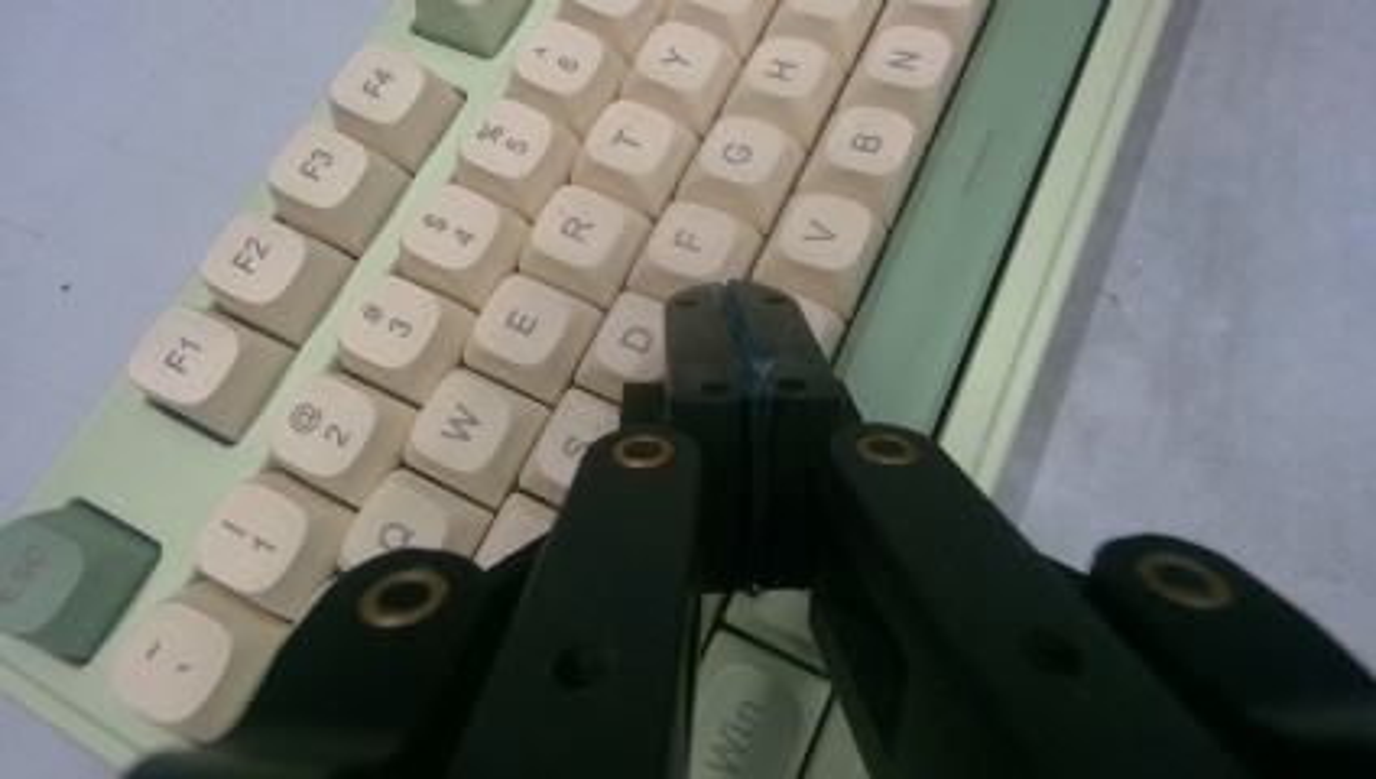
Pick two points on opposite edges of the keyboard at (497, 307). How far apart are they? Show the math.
Physical span ≈ 19.4 cm
Opposite edges: (70, 446), (1132, 101)
Span in the image = √((1132 − 70)² + (446 − 101)²) = 1117 px
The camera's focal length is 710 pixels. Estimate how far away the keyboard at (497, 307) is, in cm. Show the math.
Distance = focal length × physical span / span in the image = 710 × 19.4 / 1117 = 12.3 cm
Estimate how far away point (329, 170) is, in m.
0.120
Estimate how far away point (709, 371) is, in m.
0.086
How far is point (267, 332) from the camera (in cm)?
11.9
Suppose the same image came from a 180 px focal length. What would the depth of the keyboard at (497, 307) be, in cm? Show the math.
Distance = focal length × physical span / span in the image = 180 × 19.4 / 1117 = 3.1 cm
